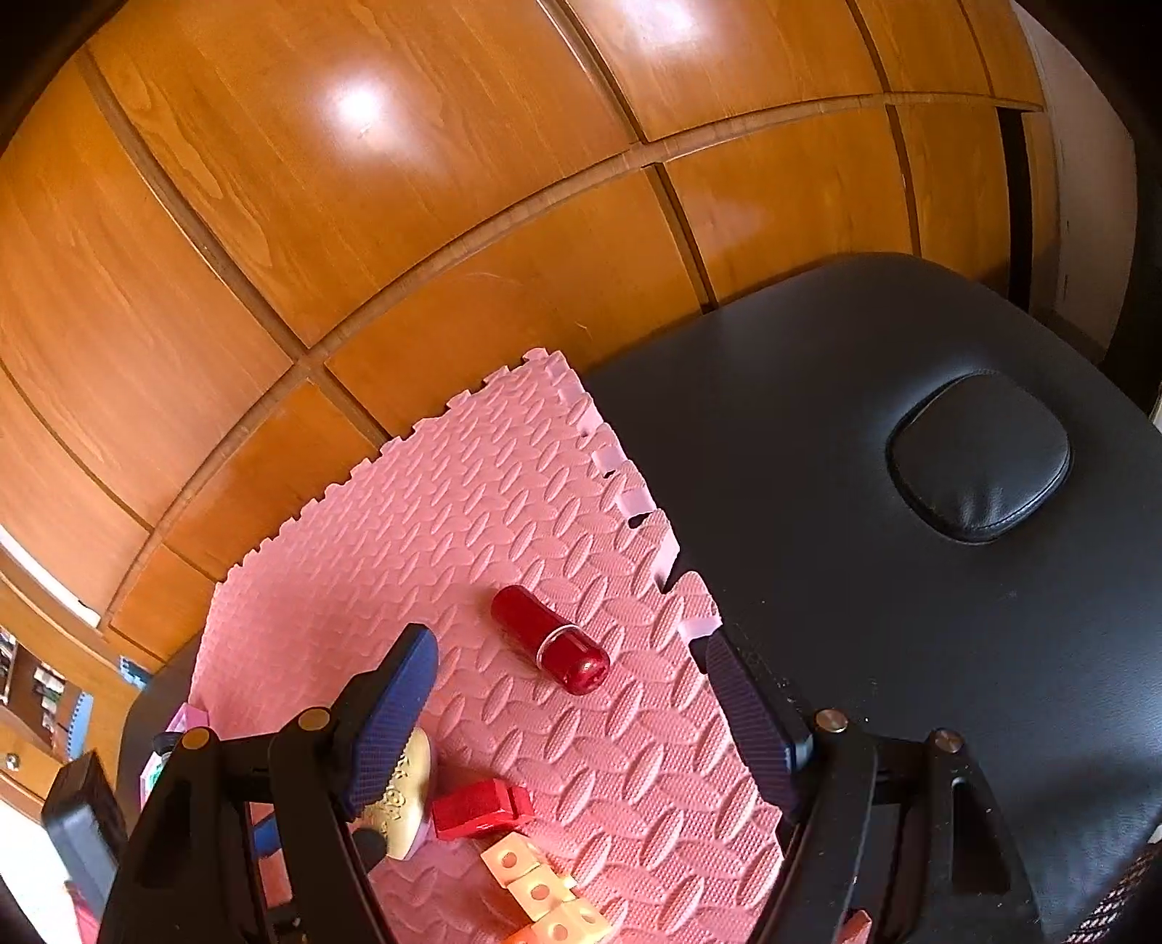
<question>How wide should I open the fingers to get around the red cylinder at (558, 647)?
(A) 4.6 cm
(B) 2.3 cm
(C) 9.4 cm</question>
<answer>(B)</answer>
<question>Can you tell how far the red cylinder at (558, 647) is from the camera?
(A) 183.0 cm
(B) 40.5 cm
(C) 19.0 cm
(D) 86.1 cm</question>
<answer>(C)</answer>
